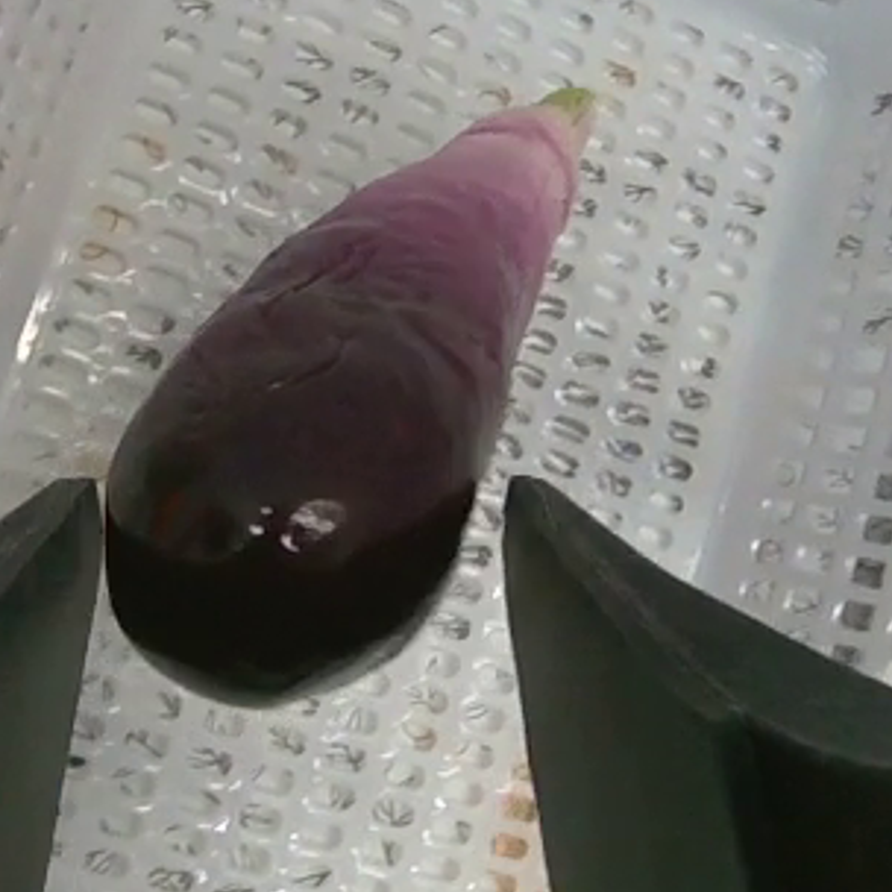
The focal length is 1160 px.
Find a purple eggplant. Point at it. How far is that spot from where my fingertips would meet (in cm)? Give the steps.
Where the fingertips would meet: at (298, 507), depth ≈ 14.9 cm
Purple eggplant: at (297, 465), depth ≈ 12.5 cm
Forward = object depth - fingertip depth = 12.5 - 14.9 = -2.4 cm
Right of the fingertips ≈ 0.0 cm
Down from the fingertips ≈ -0.8 cm
Distance = √(forward² + right² + down²) = √((-2.4)² + 0.0² + (-0.8)²) = 2.5 cm
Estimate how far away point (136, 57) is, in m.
0.282
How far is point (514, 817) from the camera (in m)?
0.291
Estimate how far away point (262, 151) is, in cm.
28.9
